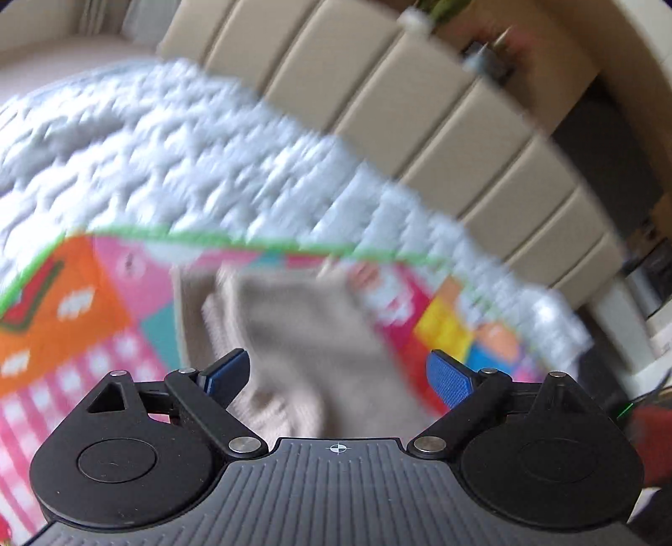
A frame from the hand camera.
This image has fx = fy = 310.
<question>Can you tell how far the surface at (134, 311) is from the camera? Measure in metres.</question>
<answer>Looks like 0.233 m.</answer>
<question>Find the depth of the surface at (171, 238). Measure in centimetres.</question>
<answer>Roughly 29.9 cm.</answer>
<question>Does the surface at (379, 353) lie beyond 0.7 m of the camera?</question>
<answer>No</answer>
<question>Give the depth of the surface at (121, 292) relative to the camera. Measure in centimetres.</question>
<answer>Estimated at 23.3 cm.</answer>
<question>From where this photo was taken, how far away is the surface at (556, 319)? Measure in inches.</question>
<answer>27.6 in, roughly.</answer>
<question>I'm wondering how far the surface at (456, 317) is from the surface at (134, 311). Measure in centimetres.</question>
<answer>I get 46.7 cm.</answer>
